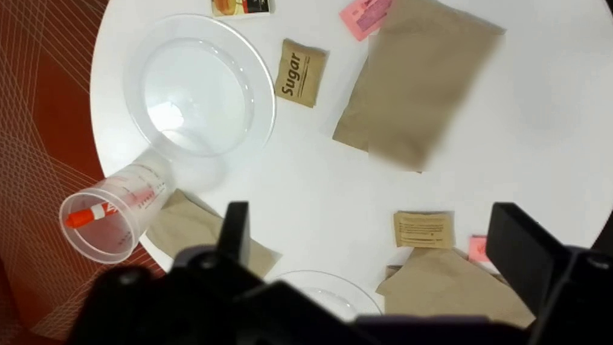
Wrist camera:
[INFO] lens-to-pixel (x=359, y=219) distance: 544 millimeters.
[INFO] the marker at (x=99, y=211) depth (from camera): 504 millimeters.
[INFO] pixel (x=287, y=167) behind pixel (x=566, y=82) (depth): 93 millimeters.
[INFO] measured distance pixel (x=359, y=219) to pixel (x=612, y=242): 949 millimeters.
